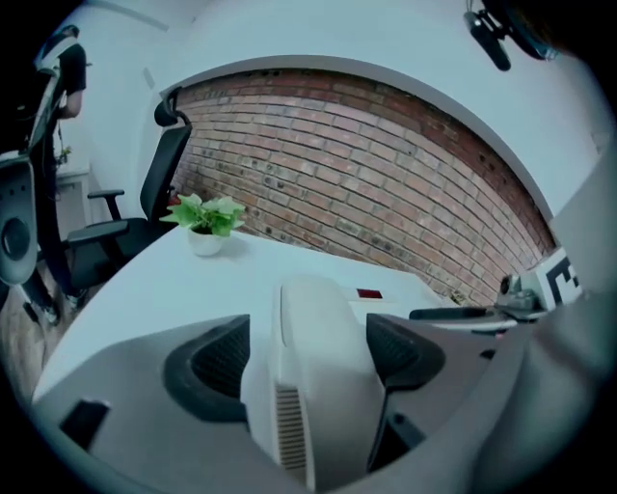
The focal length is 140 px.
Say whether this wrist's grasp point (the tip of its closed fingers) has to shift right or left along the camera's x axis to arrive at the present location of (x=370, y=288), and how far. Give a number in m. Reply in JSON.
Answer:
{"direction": "right", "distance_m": 0.130}

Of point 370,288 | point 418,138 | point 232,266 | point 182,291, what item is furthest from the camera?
point 418,138

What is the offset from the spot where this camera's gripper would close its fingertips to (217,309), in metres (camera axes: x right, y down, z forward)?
(-0.117, 0.022, 0.038)

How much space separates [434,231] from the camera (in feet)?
1.675

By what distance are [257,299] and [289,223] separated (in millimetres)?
529

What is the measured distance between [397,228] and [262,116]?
2.717 feet

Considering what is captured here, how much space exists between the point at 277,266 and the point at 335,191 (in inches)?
17.81

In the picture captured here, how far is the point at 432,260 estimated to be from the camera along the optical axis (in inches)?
21.39

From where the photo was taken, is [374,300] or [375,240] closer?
[374,300]

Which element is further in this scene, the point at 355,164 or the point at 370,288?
the point at 355,164

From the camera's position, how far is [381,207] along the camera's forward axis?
1.814 feet

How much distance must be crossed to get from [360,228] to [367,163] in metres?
0.270

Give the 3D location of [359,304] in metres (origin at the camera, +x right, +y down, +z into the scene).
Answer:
(0.050, 0.059, 0.137)

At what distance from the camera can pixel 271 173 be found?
63.6 cm

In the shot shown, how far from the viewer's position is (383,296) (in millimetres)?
157

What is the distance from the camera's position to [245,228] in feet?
2.505

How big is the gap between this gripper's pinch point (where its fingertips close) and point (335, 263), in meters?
0.250

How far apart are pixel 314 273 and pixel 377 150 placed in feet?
1.797

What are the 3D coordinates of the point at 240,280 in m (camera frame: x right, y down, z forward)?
(-0.101, 0.051, 0.200)

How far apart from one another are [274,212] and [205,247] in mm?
525

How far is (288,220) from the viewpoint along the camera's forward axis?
0.680 m

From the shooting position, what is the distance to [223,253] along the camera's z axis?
0.764 ft

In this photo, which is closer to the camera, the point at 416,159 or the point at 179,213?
the point at 179,213

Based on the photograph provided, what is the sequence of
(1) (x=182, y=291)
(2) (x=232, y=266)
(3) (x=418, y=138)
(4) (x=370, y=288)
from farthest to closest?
(3) (x=418, y=138), (4) (x=370, y=288), (2) (x=232, y=266), (1) (x=182, y=291)

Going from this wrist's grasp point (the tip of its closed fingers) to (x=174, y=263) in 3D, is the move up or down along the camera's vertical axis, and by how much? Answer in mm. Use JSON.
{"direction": "up", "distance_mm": 27}

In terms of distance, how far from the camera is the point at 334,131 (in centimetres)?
51.2

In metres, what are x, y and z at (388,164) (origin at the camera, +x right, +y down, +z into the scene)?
(0.318, -0.325, 0.494)
